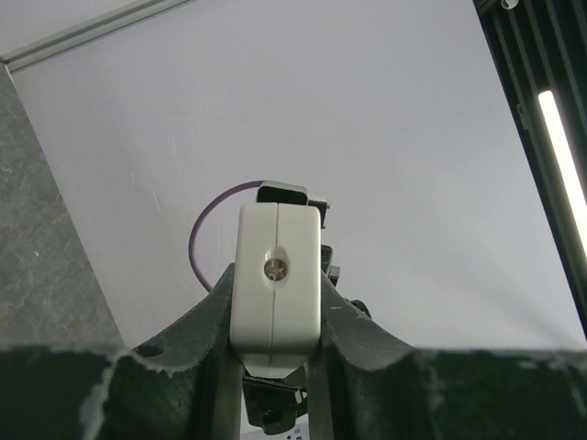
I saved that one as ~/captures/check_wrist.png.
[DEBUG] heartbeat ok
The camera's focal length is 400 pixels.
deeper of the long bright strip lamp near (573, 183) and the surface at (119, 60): The long bright strip lamp near (573, 183).
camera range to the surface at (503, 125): 33.0 inches.
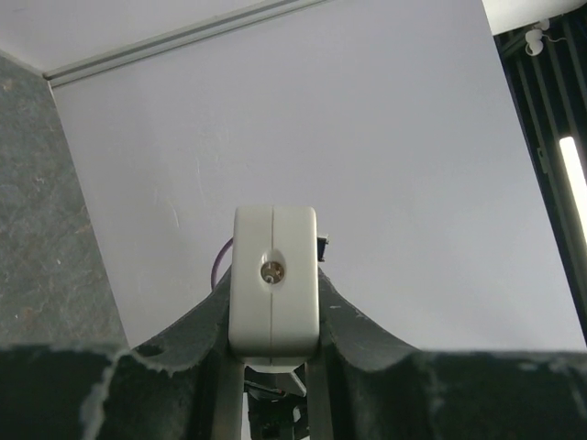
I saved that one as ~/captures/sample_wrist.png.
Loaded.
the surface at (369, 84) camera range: 33.4 inches.
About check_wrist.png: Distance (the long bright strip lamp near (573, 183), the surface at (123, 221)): 96.1 inches.
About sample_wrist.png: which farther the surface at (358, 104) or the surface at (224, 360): The surface at (358, 104).
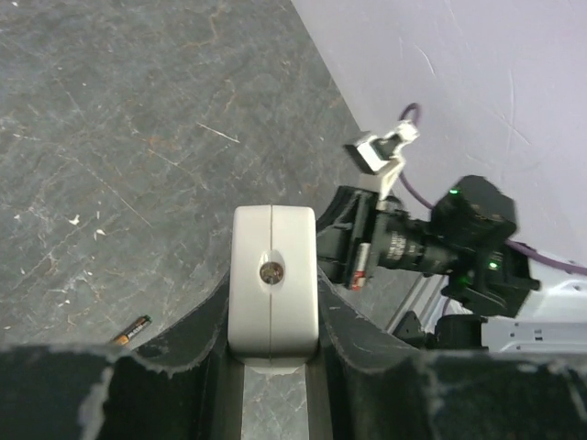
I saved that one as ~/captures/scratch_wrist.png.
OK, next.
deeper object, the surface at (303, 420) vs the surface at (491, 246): The surface at (303, 420).
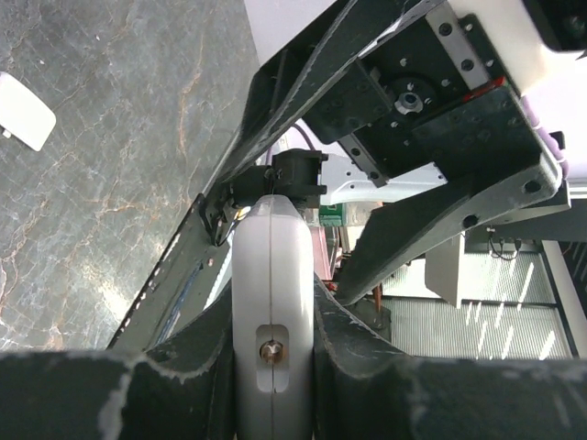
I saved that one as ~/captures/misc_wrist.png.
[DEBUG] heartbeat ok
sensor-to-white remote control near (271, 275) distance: 3.0 inches.
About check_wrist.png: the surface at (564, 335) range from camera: 34.7 inches.
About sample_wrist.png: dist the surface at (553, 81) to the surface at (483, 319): 79.2 inches.
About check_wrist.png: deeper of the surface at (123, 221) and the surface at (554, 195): The surface at (554, 195).
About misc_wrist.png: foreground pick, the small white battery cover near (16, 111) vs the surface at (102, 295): The small white battery cover near (16, 111).
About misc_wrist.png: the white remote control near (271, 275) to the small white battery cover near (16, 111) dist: 11.2 inches.
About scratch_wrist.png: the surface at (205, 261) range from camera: 17.8 inches.
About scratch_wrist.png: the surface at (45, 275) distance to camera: 13.0 inches.
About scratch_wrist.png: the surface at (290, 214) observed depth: 4.0 inches.
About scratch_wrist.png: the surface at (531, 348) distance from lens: 19.8 inches.
